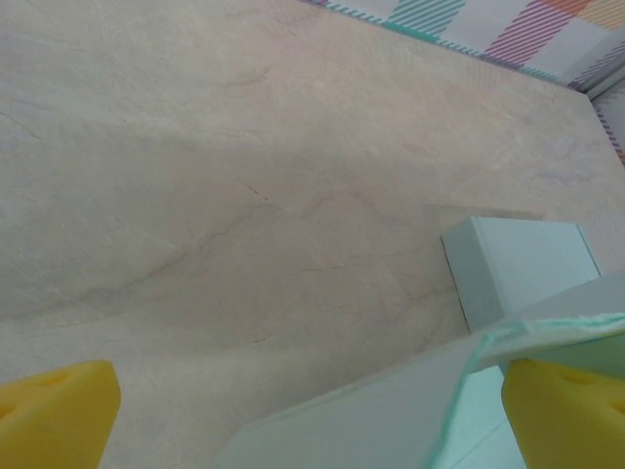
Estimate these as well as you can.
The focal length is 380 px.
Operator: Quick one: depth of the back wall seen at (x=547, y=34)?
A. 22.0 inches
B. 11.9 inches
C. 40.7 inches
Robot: A
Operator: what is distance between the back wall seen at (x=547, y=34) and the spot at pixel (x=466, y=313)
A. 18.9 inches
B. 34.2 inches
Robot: A
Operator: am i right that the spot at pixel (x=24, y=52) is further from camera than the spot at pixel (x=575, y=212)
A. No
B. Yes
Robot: A
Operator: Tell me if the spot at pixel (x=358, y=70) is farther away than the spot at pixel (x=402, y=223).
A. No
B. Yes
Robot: B
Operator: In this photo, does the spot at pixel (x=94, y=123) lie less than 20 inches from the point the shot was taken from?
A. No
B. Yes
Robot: B
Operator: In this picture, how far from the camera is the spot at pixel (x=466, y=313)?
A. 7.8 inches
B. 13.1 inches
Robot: B
